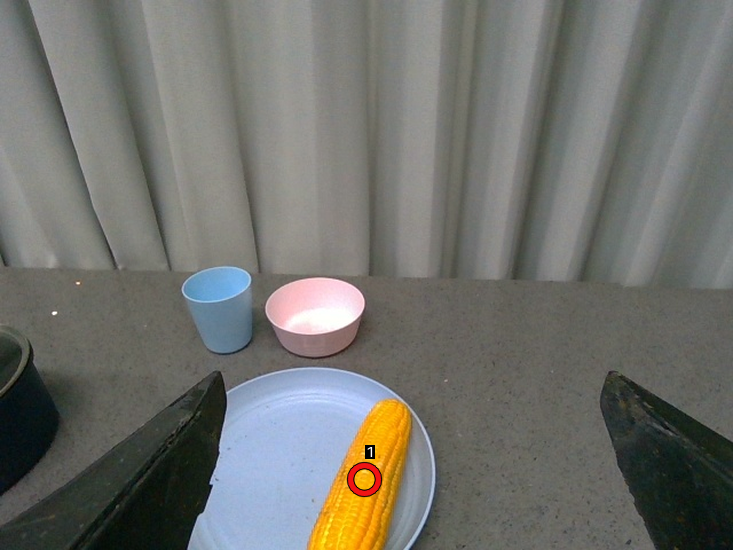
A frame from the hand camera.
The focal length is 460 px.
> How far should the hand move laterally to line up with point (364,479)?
1.0 cm to the left.
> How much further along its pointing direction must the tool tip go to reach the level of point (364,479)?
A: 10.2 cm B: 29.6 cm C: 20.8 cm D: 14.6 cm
D: 14.6 cm
